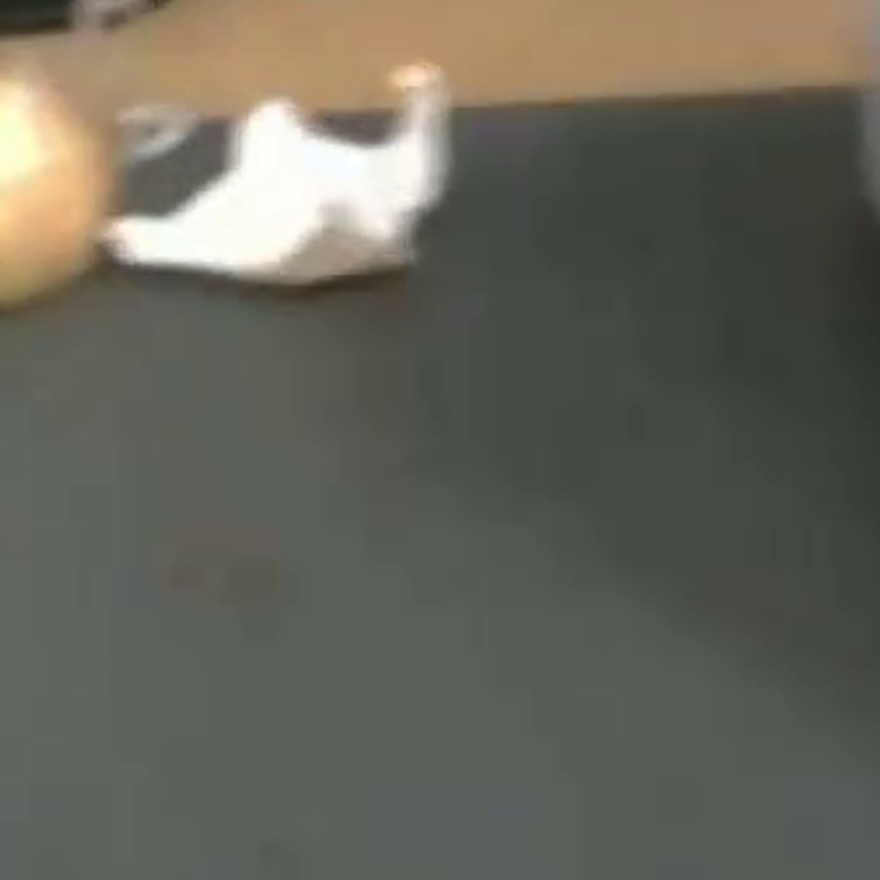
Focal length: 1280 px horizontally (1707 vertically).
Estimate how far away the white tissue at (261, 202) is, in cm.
44.8
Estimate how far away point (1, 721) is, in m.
0.29
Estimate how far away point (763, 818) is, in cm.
23.0
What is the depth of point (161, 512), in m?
0.34
